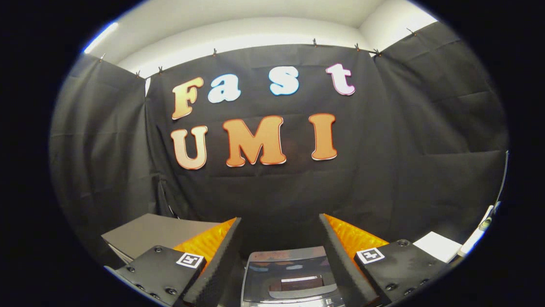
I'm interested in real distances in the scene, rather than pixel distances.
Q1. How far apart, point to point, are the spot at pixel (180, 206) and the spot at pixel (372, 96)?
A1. approximately 173 cm

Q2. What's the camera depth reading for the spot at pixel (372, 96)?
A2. approximately 91 cm

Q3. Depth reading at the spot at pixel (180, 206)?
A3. approximately 99 cm

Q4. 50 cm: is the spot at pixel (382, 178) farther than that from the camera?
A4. yes

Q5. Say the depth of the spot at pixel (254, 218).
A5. approximately 93 cm

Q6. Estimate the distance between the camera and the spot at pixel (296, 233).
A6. approximately 91 cm

